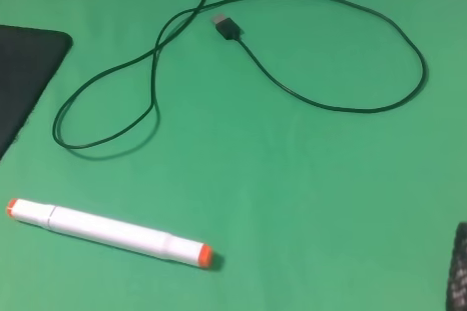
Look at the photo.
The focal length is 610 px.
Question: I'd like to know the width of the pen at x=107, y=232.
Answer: Around 18 mm

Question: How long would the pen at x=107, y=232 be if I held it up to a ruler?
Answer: Around 155 mm

